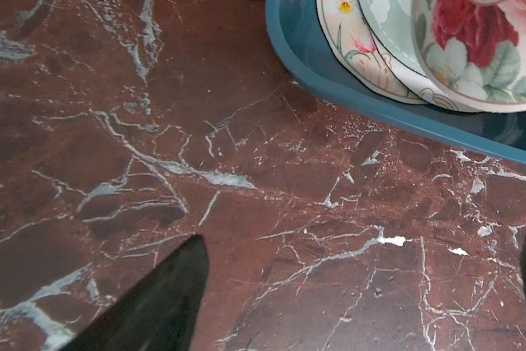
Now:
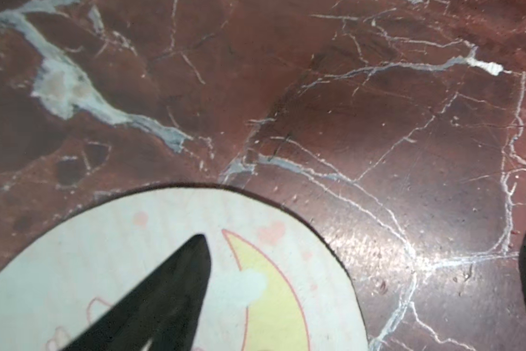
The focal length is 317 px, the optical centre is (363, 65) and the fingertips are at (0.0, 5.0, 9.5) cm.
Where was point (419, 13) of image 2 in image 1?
[337, 214]
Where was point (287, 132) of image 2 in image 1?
[247, 342]
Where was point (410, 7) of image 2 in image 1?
[330, 211]
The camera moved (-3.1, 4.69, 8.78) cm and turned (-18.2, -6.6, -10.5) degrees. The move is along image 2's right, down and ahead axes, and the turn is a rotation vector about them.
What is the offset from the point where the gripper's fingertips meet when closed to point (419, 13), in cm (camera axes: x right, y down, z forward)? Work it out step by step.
In image 1: (337, 214)
Lens distortion: small, but non-square pixels can throw off triangulation
Depth by eye ≈ 16.3 cm
Right of the camera ≈ 2.9 cm
Down from the camera ≈ -2.5 cm
Offset = (right, down, depth) - fingertips = (2.9, -2.5, 16.3) - (0.0, 5.0, 9.5) = (2.9, -7.5, 6.8) cm
Between the fingers? no
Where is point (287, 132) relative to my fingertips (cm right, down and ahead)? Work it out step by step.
In image 1: (247, 342)
Lens distortion: small, but non-square pixels can throw off triangulation
Depth by eye ≈ 15.3 cm
Right of the camera ≈ -3.7 cm
Down from the camera ≈ 3.0 cm
Offset = (right, down, depth) - fingertips = (-3.7, 3.0, 15.3) - (0.0, 5.0, 9.5) = (-3.7, -2.0, 5.8) cm
Between the fingers? no
